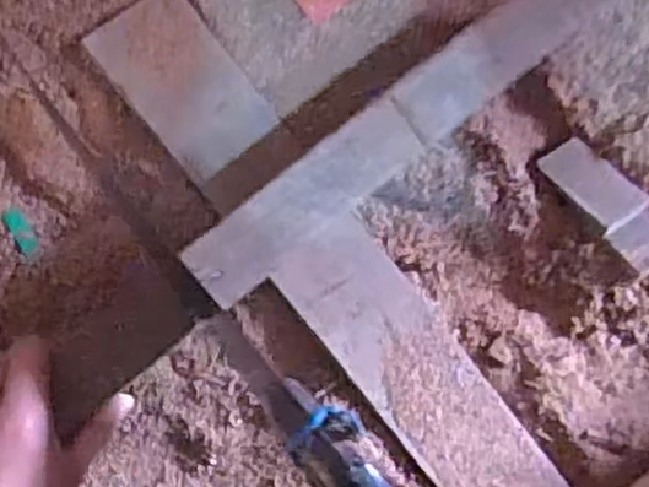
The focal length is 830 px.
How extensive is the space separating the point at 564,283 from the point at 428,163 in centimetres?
10.3

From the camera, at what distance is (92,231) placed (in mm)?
477

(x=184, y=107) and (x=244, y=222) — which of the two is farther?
(x=184, y=107)

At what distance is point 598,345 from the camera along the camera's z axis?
1.691 ft

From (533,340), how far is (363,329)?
0.10 m

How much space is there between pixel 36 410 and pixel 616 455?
0.33 metres

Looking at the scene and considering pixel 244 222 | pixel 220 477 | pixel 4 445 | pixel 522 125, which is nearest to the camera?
pixel 4 445

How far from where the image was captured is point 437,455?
47.9 centimetres

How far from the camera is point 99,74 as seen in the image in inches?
18.97

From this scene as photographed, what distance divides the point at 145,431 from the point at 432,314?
0.586ft

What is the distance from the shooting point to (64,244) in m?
0.47

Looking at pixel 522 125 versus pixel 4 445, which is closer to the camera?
pixel 4 445

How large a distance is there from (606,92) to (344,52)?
0.15m

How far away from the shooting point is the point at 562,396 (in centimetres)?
50.2

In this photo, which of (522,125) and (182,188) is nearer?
(182,188)

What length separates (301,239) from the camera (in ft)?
1.44

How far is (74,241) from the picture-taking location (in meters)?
0.47

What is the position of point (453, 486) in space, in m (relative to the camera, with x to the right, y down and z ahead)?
(0.070, 0.137, 0.478)

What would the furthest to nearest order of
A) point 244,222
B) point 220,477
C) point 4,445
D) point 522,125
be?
point 522,125 → point 220,477 → point 244,222 → point 4,445

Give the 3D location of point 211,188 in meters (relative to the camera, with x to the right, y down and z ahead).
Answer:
(-0.065, -0.031, 0.479)

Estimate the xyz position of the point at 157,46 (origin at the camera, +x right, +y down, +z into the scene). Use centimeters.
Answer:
(-9.8, -11.4, 48.6)

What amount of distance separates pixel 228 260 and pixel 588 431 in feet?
0.76

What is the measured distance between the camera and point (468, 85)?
0.47 m
